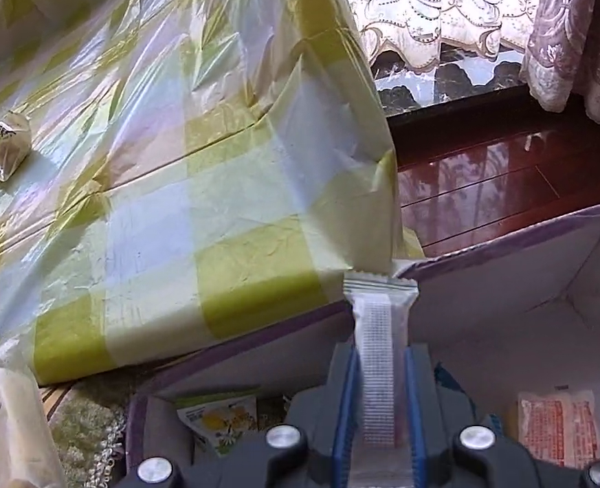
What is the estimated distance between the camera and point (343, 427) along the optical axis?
8.4 cm

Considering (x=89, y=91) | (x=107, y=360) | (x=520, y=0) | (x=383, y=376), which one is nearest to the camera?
(x=383, y=376)

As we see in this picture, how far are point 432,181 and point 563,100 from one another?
1.337 ft

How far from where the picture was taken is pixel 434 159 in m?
1.070

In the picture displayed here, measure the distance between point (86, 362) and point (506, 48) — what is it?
1.205 metres

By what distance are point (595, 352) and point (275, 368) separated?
0.751 feet

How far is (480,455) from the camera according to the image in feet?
0.221

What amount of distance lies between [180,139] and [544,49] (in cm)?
93.9

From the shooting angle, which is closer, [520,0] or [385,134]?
[385,134]

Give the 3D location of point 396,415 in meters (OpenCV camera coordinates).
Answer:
(0.027, 0.050, 0.113)

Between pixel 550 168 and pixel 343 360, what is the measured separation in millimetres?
1101

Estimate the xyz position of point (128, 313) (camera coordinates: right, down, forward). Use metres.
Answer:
(-0.088, 0.034, 0.200)

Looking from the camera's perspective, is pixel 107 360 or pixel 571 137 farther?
pixel 571 137

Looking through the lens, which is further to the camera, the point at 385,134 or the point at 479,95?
the point at 479,95

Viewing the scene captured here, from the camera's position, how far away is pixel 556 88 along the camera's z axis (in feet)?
2.746

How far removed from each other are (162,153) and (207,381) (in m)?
0.145

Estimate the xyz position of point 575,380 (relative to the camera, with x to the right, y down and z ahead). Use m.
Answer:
(0.191, 0.099, 0.241)

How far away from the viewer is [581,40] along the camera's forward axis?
712 millimetres

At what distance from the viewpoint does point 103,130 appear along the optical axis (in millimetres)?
303

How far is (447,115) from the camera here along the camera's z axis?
1.103 m

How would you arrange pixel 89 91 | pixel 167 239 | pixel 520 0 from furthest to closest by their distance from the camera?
pixel 520 0, pixel 89 91, pixel 167 239

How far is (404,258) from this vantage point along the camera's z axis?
0.657ft

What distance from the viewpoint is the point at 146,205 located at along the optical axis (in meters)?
0.241
